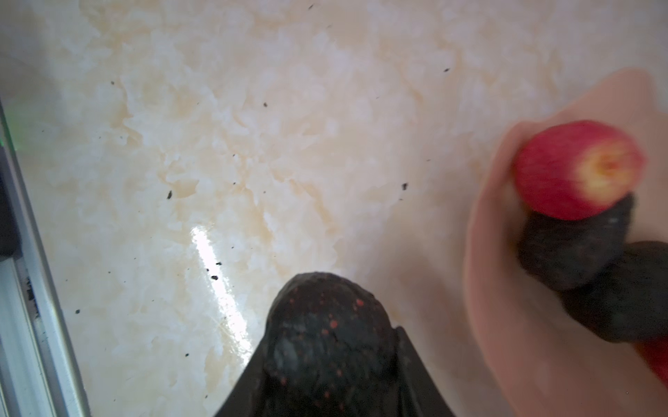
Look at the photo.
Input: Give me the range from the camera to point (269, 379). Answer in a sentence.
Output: Along the camera's viewing axis, point (269, 379) is 74 millimetres out.
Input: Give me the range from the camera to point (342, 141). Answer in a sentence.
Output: Along the camera's viewing axis, point (342, 141) is 208 millimetres out.
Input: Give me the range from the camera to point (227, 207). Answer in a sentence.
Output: Along the camera's viewing axis, point (227, 207) is 196 millimetres out.
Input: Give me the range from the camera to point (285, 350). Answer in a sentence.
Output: Along the camera's viewing axis, point (285, 350) is 69 millimetres out.
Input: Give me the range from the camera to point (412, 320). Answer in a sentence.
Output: Along the camera's viewing axis, point (412, 320) is 189 millimetres out.
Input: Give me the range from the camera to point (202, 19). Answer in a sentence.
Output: Along the camera's viewing axis, point (202, 19) is 220 millimetres out.
